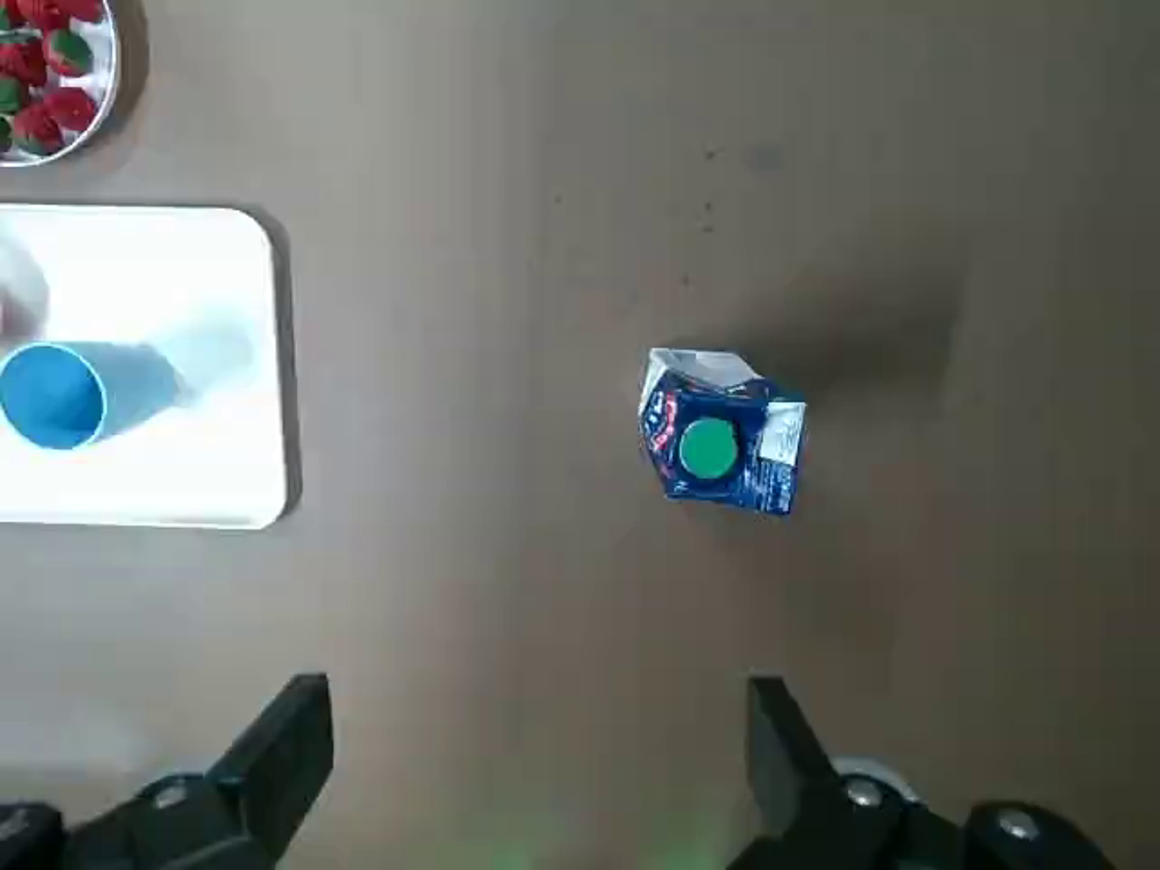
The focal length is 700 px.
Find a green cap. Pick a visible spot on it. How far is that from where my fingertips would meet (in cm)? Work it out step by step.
Where the fingertips would meet: pixel (544, 683), depth ≈ 15.6 cm
Green cap: pixel (711, 439), depth ≈ 39.6 cm
Forward = object depth − fingertip depth = 39.6 − 15.6 = 24.0 cm
Right of the fingertips ≈ 8.1 cm
Down from the fingertips ≈ -5.4 cm
Distance = √(forward² + right² + down²) = √(24.0² + 8.1² + (-5.4)²) = 25.9 cm
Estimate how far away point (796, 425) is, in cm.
38.9
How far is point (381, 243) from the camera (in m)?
0.563
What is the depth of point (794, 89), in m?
0.535
